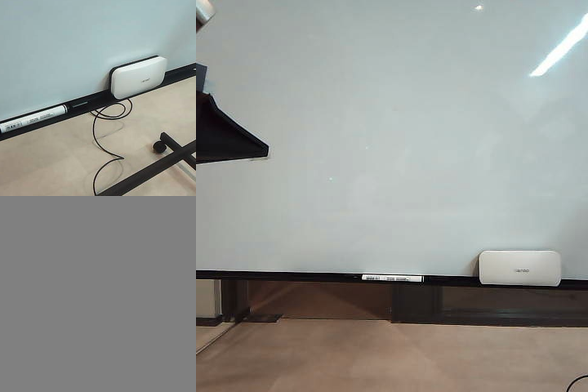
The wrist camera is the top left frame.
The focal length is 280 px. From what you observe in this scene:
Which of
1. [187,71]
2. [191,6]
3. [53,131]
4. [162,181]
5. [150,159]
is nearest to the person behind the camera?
[191,6]

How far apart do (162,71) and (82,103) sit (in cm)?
17.8

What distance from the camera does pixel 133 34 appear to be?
0.492m

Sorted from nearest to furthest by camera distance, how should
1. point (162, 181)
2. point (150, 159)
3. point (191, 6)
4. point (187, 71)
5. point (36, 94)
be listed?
point (36, 94) < point (191, 6) < point (187, 71) < point (162, 181) < point (150, 159)

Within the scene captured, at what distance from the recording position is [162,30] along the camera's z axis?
0.528 meters

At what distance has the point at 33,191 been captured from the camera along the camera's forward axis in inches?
44.34

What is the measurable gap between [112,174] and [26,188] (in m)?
0.357

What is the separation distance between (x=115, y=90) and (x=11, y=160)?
89.6 centimetres

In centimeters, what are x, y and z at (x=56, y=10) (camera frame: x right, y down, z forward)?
(-5.5, -11.9, 39.4)

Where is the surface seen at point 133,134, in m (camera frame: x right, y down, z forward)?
(0.184, 0.191, 1.415)

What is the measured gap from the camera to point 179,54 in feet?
1.961

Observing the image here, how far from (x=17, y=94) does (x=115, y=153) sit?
3.078 ft

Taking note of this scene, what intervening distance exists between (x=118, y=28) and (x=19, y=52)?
16.7 cm

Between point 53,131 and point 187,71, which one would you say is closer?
point 187,71

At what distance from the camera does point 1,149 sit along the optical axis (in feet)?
4.277

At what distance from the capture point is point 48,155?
4.212 feet

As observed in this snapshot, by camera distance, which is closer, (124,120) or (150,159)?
(150,159)

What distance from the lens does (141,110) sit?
1.590 meters

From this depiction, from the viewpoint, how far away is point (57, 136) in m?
1.385

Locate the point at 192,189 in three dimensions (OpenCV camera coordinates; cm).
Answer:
(40.7, 39.5, 115.0)

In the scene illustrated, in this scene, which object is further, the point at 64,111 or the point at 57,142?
the point at 57,142

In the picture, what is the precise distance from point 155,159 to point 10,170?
2.105 ft

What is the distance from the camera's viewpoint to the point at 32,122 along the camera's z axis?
0.448m
